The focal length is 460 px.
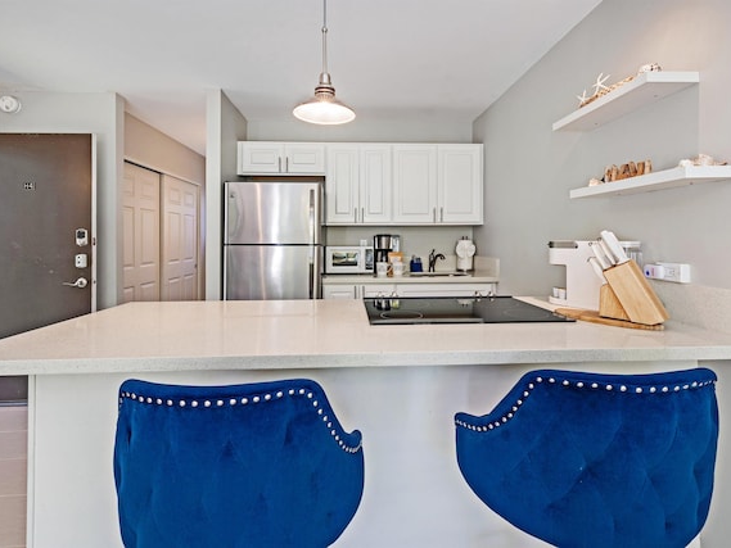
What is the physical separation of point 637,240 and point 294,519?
67.7 inches

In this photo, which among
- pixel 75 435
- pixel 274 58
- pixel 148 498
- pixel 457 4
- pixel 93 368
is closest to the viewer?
pixel 148 498

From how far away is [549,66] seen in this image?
2740 mm

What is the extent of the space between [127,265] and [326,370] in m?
3.62

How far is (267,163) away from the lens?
399cm

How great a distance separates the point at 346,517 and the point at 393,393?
46 cm

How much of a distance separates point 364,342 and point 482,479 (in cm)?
45

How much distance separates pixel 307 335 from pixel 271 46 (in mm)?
2115

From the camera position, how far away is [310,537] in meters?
0.89

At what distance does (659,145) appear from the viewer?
5.76ft

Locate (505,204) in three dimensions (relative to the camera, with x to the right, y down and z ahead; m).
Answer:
(1.08, -0.53, 3.50)

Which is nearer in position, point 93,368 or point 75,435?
point 93,368

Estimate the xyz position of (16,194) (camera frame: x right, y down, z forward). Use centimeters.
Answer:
(-253, -58, 339)

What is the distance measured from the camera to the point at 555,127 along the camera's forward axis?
2.10 m

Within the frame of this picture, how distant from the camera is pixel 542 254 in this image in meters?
2.88

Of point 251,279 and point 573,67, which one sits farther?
point 251,279

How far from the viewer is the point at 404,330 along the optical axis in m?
1.41

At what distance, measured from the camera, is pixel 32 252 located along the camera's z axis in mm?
3423

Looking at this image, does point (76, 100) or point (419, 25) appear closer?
point (419, 25)

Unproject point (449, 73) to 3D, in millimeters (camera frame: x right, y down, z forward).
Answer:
(576, -1381, 3155)

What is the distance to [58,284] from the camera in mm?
3438

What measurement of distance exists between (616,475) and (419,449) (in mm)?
638

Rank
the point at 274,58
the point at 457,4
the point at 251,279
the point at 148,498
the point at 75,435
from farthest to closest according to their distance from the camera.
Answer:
the point at 251,279 > the point at 274,58 > the point at 457,4 > the point at 75,435 > the point at 148,498
